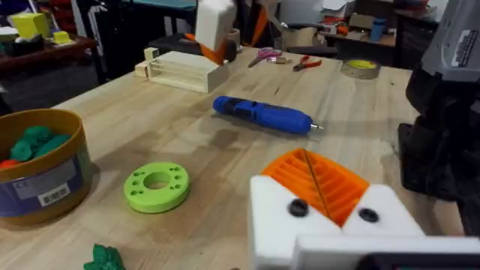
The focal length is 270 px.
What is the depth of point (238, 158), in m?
0.460
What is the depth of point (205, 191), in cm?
39.5
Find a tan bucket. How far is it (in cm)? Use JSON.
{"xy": [45, 172], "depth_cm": 30.6}
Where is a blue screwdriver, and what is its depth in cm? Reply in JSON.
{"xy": [262, 116], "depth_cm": 52.4}
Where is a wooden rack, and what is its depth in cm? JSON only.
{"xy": [184, 71], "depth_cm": 69.8}
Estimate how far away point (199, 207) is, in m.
0.370
